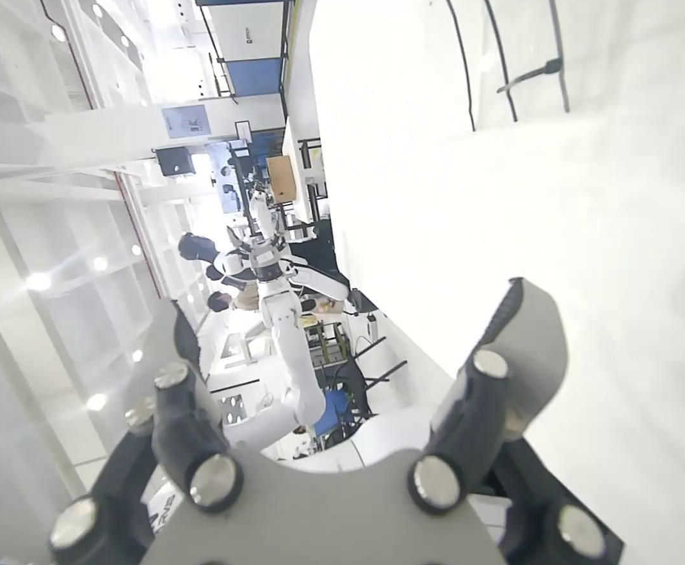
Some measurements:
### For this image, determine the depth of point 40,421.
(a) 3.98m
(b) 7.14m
a

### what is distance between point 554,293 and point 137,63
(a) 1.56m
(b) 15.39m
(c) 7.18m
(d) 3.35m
c

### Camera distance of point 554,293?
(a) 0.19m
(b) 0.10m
a

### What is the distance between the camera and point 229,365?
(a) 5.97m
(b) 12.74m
a

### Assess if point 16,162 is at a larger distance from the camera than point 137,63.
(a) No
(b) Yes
a

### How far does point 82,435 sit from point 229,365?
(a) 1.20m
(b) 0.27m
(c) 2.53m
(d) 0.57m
c

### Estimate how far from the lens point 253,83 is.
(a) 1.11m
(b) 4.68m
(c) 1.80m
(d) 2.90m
b

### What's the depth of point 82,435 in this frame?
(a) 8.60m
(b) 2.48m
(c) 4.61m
c

